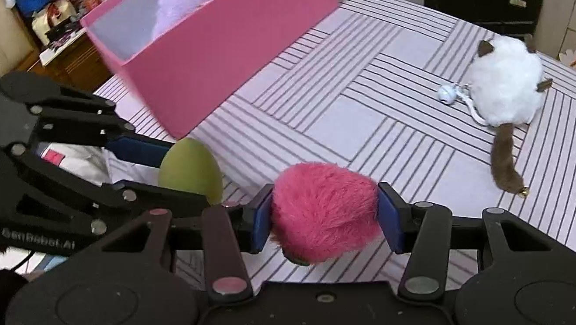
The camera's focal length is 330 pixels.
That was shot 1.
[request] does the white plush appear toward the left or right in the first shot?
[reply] Right.
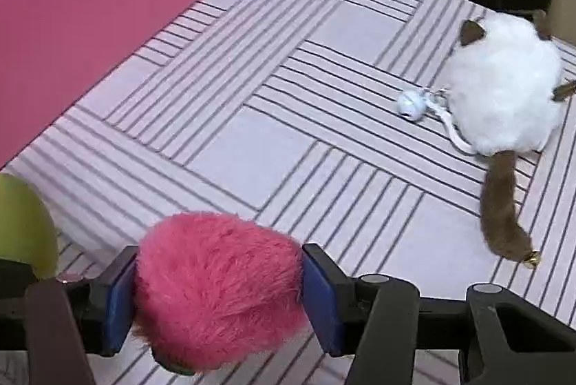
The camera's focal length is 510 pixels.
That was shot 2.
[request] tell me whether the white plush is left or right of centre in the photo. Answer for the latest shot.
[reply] Right.
